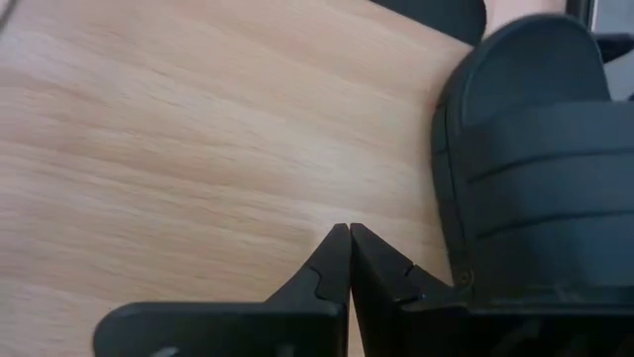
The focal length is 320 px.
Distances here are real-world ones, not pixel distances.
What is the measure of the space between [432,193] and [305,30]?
10.4 centimetres

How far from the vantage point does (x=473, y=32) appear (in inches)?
12.96

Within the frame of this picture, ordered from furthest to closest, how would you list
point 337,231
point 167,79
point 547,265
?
point 167,79, point 547,265, point 337,231

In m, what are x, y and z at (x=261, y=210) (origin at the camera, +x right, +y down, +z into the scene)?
(-0.025, 0.013, 0.143)

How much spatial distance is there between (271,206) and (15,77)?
11.5 cm

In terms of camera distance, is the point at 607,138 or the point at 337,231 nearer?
the point at 337,231

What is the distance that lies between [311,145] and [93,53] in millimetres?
101

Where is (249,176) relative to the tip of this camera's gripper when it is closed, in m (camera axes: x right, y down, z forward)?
(-0.041, -0.021, 0.035)

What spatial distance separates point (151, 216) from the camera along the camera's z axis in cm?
13.3

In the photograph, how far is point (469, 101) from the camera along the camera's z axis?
157mm

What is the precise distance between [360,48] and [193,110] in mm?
89

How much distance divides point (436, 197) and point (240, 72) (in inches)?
4.47

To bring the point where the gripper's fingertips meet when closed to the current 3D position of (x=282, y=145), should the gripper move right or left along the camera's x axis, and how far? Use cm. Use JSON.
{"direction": "left", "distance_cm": 2.6}

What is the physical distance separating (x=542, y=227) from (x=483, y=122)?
0.163 feet

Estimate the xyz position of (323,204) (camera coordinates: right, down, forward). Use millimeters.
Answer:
(3, 11, 149)

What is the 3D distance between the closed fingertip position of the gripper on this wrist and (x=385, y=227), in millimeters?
50

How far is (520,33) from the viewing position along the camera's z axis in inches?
6.44

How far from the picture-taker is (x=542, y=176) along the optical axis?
4.99 inches

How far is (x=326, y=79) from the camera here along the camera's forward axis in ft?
0.521

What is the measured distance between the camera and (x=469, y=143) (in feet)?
0.481

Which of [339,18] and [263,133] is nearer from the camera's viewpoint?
[263,133]

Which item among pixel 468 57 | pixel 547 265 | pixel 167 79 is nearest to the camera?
pixel 547 265

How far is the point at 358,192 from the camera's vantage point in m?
0.153

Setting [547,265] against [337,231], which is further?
[547,265]

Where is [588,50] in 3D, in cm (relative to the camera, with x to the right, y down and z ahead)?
(14.8, -7.1, 17.4)

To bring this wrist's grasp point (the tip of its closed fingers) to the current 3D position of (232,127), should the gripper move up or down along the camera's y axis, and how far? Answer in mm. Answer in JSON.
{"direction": "up", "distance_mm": 43}

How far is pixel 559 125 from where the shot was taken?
129mm
